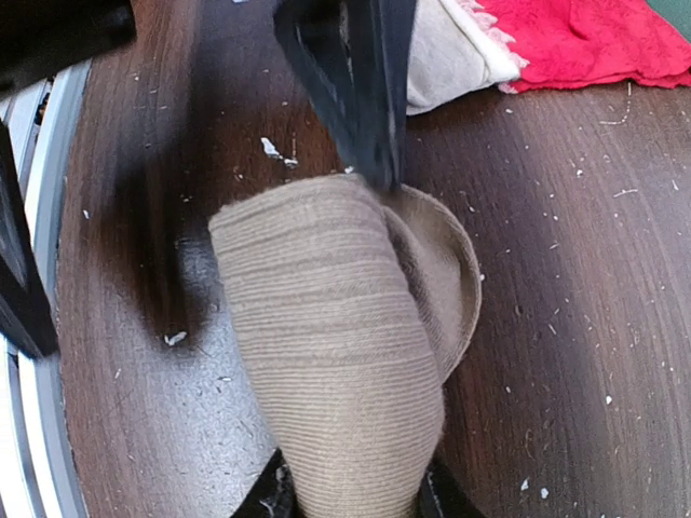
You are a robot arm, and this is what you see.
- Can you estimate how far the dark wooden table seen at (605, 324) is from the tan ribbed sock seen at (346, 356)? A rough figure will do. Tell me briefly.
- Approximately 11 centimetres.
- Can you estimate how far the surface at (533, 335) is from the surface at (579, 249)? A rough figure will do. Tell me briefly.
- Approximately 4 centimetres.
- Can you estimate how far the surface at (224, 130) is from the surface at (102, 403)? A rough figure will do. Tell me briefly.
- Approximately 11 centimetres.
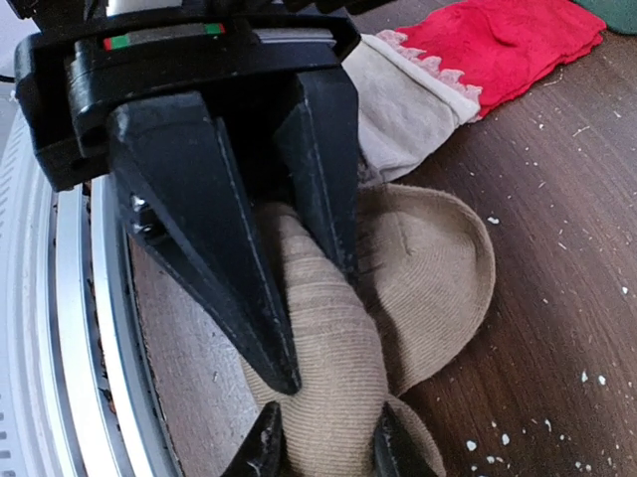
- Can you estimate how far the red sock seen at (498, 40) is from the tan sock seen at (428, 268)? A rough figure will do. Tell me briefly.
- Approximately 16 centimetres.
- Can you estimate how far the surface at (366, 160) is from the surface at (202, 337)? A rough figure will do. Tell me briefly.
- Approximately 10 centimetres.
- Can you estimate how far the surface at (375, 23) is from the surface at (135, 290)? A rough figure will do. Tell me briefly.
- Approximately 22 centimetres.
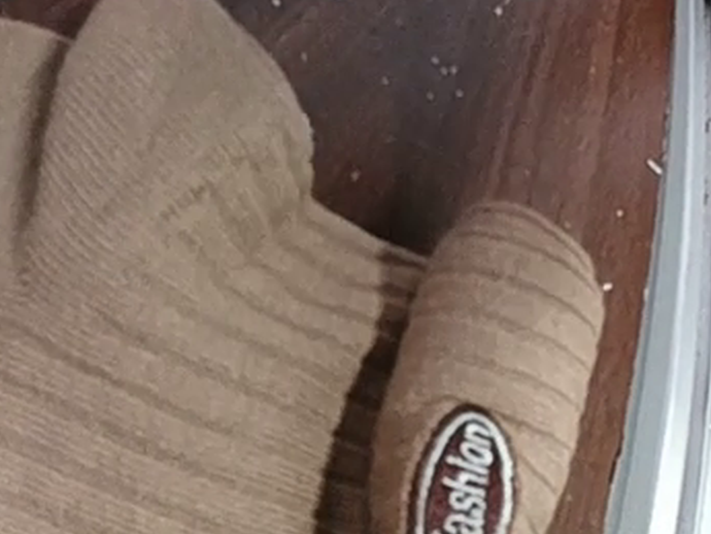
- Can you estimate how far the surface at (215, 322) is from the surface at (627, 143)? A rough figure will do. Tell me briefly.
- Approximately 15 centimetres.
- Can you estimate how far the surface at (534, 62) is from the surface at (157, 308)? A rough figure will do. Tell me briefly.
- Approximately 14 centimetres.
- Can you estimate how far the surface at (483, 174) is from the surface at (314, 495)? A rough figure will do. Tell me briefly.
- Approximately 9 centimetres.
